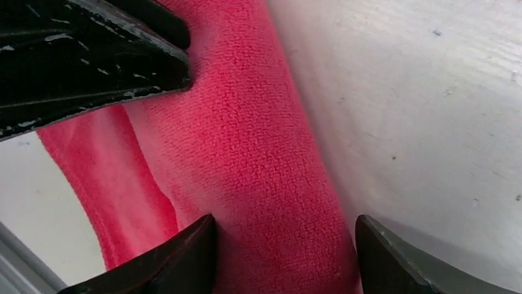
the depth at the towel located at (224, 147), in inches? about 5.1 inches
how far is the towel off the gripper centerline, left or right, in inches? 0.9 inches left
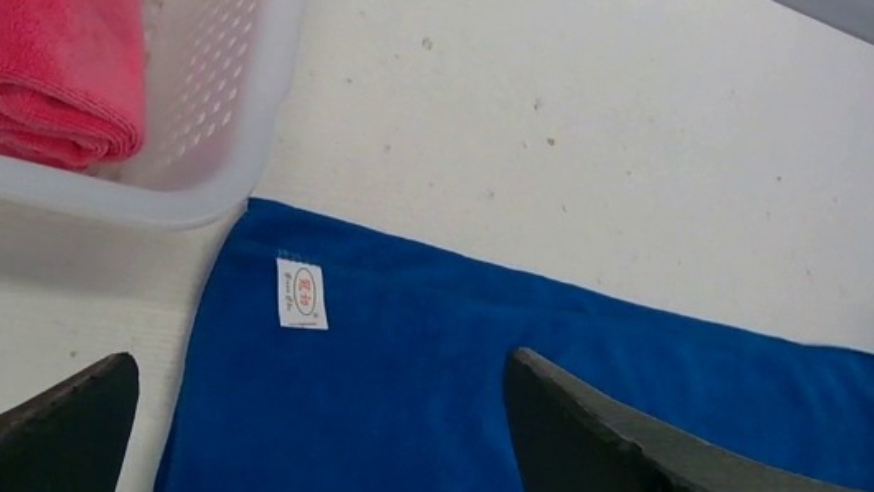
the depth at the blue towel located at (358, 430), in inches? about 12.9 inches
how far is the pink towel located at (37, 75) off the gripper centerline, left or right, in inches? 4.1 inches left
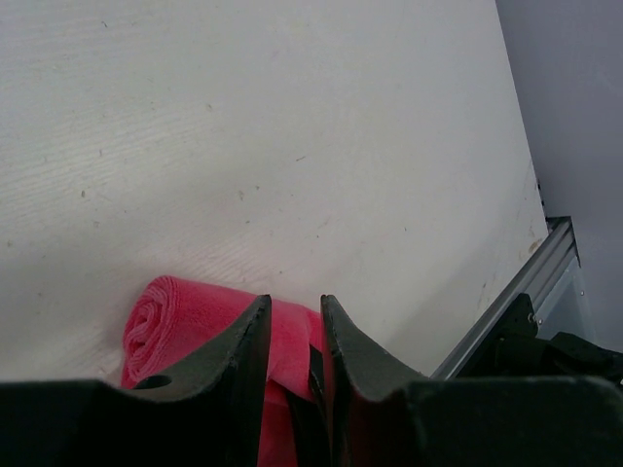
the depth at the part-rolled pink-red cloth towel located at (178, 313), in inches? about 8.0 inches
how far is the part-rolled pink-red cloth towel off the gripper centerline, left or right, in inches? 2.6 inches left
